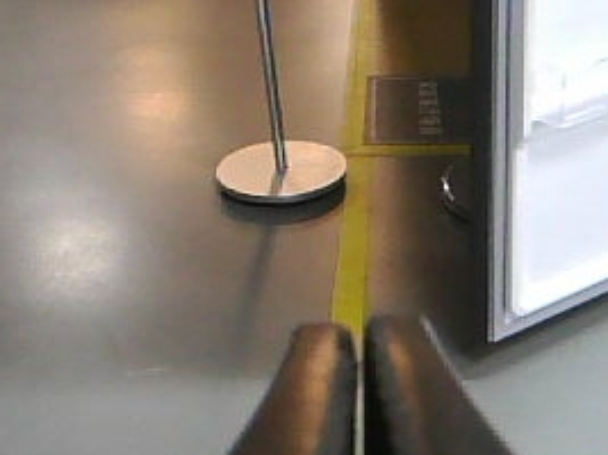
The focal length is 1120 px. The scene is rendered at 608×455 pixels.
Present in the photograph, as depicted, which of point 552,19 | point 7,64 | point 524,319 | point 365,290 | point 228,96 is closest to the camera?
point 552,19

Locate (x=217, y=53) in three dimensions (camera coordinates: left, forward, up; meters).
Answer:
(0.238, 3.074, 0.479)

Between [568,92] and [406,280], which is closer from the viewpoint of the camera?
[568,92]

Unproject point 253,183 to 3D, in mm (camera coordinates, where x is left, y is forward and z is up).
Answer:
(100, 2264, 89)

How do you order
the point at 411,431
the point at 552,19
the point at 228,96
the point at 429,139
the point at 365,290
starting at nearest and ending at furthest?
1. the point at 411,431
2. the point at 552,19
3. the point at 365,290
4. the point at 429,139
5. the point at 228,96

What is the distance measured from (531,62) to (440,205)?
73.5 cm

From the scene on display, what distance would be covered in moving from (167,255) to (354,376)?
78.56 inches

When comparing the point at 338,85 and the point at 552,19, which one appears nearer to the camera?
the point at 552,19

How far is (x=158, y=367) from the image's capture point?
1.772 m

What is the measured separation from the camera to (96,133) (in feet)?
8.615

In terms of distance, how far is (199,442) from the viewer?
160.5cm

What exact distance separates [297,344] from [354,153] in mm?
2318

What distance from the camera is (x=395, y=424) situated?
0.095 m

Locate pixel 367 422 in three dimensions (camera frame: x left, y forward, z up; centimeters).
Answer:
(-0.6, 10.2, -1.7)

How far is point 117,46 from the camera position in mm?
3173

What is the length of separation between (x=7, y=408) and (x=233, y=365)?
333 mm

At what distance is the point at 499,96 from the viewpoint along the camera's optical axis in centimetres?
147.3

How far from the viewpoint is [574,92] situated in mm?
1544

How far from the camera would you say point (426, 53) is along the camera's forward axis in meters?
2.968

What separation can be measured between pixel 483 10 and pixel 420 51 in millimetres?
1544

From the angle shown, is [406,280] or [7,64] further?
[7,64]

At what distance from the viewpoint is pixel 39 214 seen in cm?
226.8

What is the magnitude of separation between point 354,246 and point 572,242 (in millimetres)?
482
